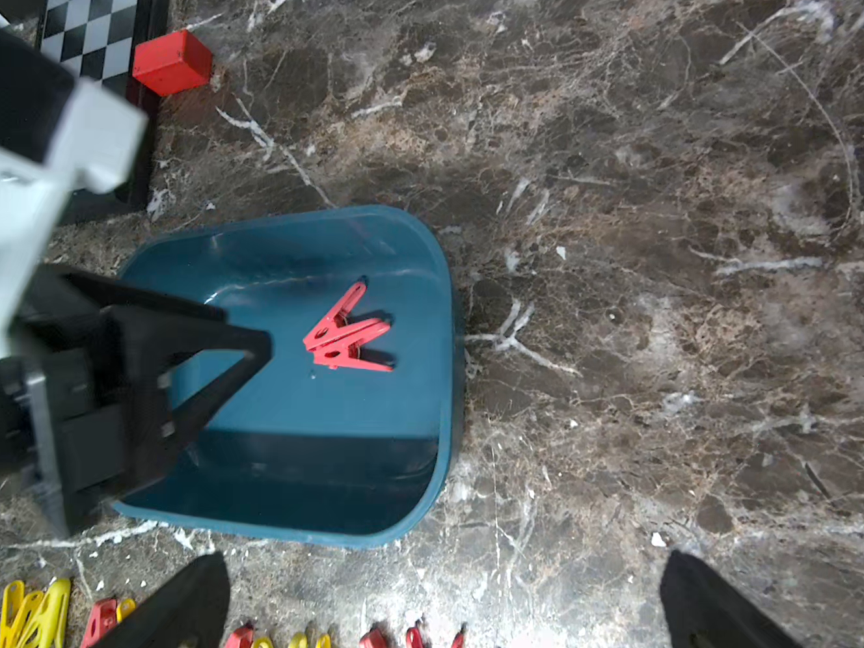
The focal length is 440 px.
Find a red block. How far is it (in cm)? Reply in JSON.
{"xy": [172, 63], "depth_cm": 37.0}
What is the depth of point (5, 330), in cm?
14.7
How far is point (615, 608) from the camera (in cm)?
23.3
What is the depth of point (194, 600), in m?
0.082
